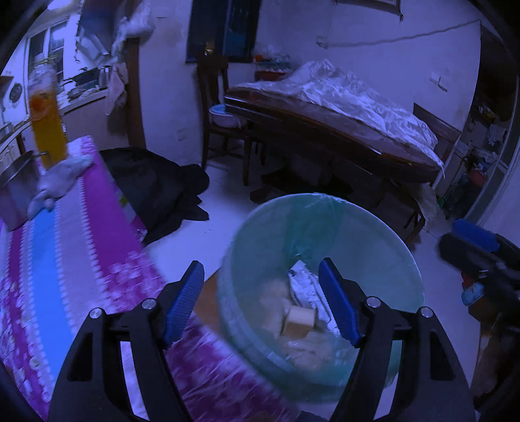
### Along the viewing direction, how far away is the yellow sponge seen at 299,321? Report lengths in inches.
Approximately 10 in

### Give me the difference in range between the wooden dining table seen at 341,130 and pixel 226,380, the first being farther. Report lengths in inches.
Approximately 15 in

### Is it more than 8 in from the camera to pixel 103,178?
Yes

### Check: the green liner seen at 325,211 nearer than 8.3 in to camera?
No

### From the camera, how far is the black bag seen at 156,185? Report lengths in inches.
Approximately 42 in

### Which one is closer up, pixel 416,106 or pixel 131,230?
Pixel 131,230

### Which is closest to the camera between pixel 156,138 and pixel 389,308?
Pixel 389,308

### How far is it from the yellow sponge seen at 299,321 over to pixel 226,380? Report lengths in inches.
Approximately 6 in

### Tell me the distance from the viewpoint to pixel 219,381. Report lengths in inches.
Approximately 4 in

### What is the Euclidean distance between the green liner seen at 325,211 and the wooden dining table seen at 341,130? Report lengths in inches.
Approximately 14 in

